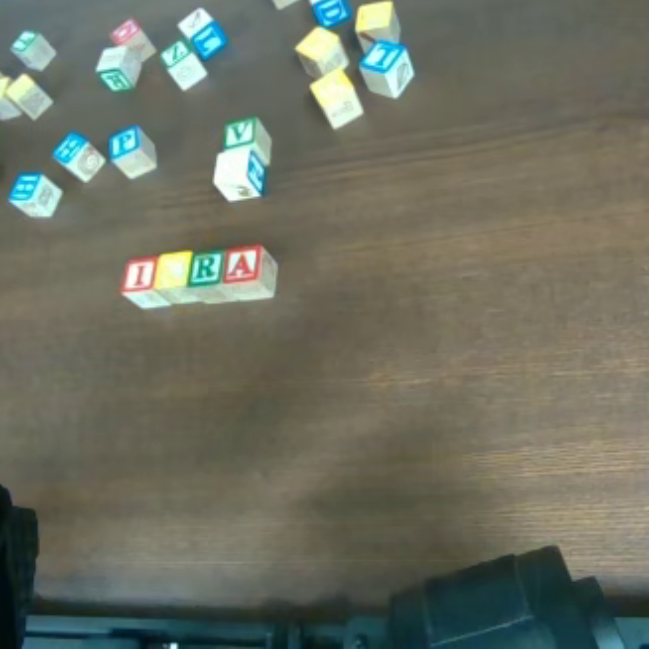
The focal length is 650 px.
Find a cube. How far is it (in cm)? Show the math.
Location: (133, 155)
Endpoints: (122, 130), (143, 173)
Span in the image = sqrt((143 - 122)^2 + (173 - 130)^2) = 48 px
Physical span ≈ 4.3 cm
Distance from the camera = focal length * physical span / span in the image = 650 * 4.3 / 48 = 58.2 cm
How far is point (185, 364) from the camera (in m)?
0.498
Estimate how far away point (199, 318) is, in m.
0.513
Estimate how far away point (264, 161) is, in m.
0.556
